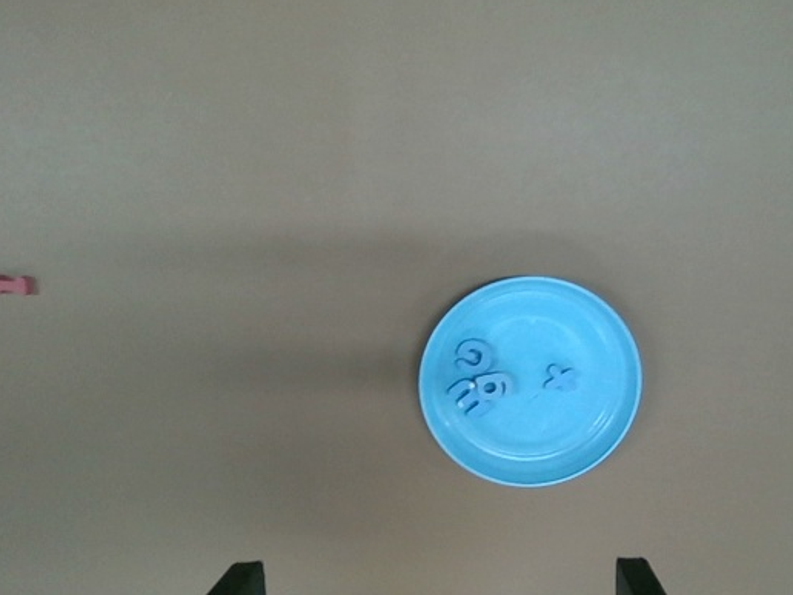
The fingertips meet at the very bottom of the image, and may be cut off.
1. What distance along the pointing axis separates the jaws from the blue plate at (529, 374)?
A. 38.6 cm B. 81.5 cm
A. 38.6 cm
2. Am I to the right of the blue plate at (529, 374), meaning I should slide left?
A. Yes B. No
B. No
